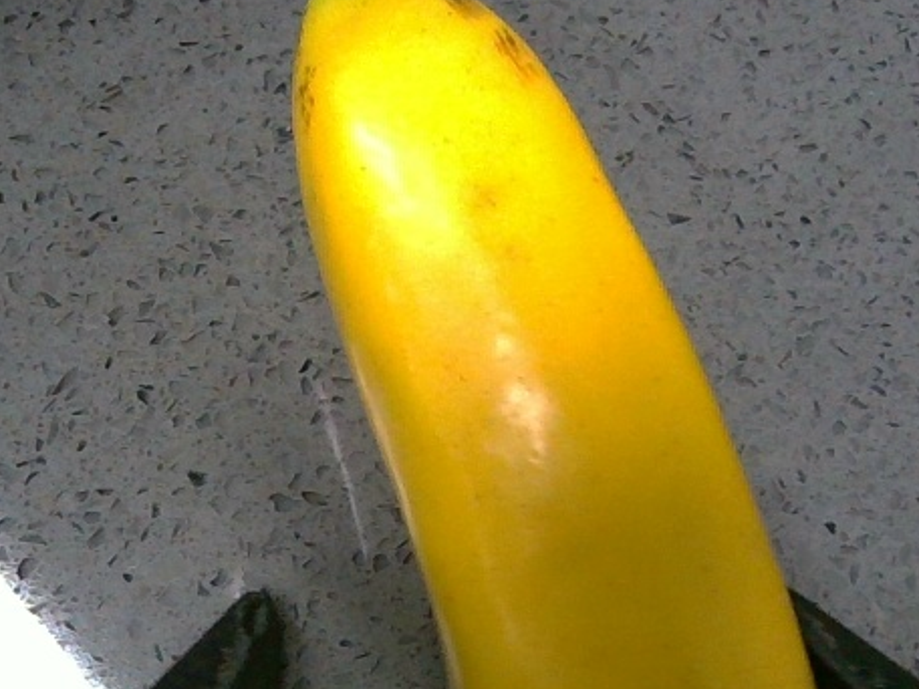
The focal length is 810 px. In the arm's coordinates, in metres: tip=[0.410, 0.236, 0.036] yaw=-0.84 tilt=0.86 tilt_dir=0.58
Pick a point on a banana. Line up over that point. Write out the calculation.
Banana: at (516, 339)
Where the gripper would land: (478, 608)
Offset right in the picture: about -0.005 m (measured in the arm's xy plane; from this camera angle, the point appears right of the landing spot)
Offset up in the picture: about 0.022 m
Picture right, in the arm's axes = (cos(yaw), sin(yaw)) = (cos(-0.84), sin(-0.84)) = (0.667, -0.745)
Picture up, in the arm's axes = (-sin(yaw), cos(yaw)) = (0.745, 0.667)
Move = offset right * picture right + offset up * picture up = -0.005 * (0.667, -0.745) + 0.022 * (0.745, 0.667) = (0.013, 0.018) m
New position = tip + move = (0.410, 0.236) + (0.013, 0.018) = (0.423, 0.254) m
Distance to move = sqrt(0.013^2 + 0.018^2) = 0.022 m
Lined up already (within 0.02 m)? 0.022 >= 0.02, so no
